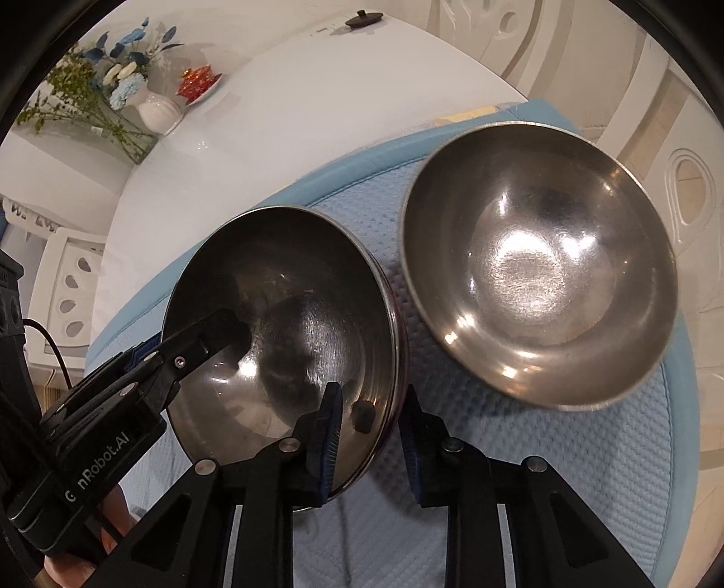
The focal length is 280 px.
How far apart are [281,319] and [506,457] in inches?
5.33

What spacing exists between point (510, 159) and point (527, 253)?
43mm

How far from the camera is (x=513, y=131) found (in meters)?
0.09

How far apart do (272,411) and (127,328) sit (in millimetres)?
277

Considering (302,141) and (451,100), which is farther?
(302,141)

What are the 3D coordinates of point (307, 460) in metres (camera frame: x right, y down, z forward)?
(-0.016, 0.041, 0.073)

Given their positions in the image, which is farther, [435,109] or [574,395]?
[435,109]

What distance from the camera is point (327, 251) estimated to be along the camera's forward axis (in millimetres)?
113

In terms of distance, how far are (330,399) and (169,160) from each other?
0.55m

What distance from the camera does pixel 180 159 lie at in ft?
1.12

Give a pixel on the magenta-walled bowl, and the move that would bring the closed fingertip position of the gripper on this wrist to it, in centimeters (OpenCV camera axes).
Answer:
[290, 326], offset (-3.9, -3.4, 0.9)

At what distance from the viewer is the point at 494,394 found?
125mm

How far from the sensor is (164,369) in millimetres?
84

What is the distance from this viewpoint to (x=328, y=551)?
0.13 meters

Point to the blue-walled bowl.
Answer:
(539, 290)

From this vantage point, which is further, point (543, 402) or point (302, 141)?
point (302, 141)

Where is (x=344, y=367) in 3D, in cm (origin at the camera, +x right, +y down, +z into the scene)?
(-0.9, 2.2, 13.0)

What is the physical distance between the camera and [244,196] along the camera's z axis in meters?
0.23

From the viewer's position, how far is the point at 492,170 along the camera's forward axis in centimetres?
9.8
